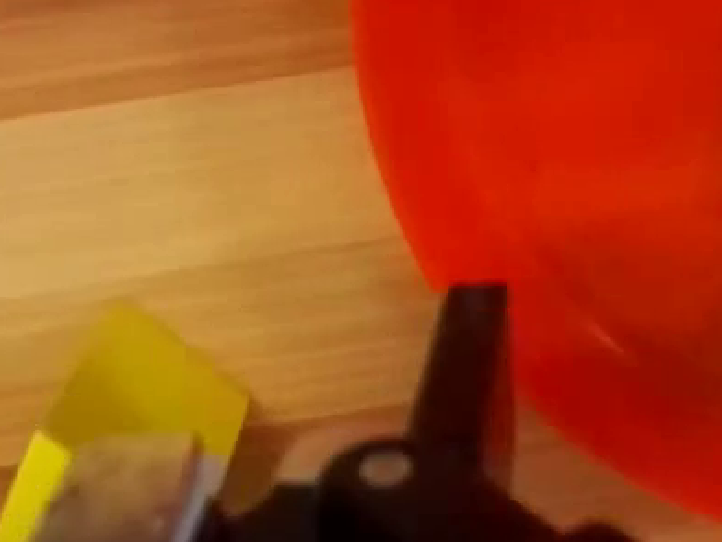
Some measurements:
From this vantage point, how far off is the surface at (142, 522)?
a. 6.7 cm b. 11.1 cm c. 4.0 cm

b

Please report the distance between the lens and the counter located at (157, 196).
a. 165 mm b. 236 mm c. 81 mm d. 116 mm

b

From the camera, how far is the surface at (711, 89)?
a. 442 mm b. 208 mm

b

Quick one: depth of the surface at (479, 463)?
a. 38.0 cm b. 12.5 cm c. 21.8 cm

b

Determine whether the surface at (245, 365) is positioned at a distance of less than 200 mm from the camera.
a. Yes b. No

b

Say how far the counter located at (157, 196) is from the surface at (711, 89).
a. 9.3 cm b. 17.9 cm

a

